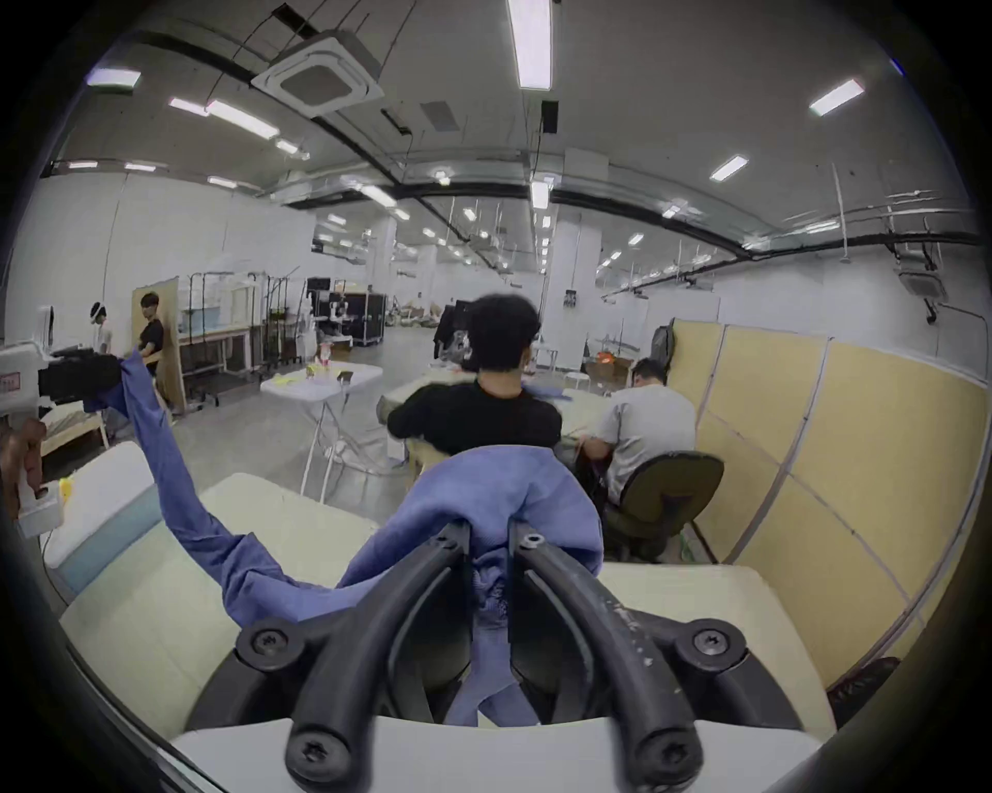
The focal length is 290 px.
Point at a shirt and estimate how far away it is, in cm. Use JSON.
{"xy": [460, 417], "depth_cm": 81.5}
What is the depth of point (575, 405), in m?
2.322
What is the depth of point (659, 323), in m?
2.829
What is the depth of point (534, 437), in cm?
85.1
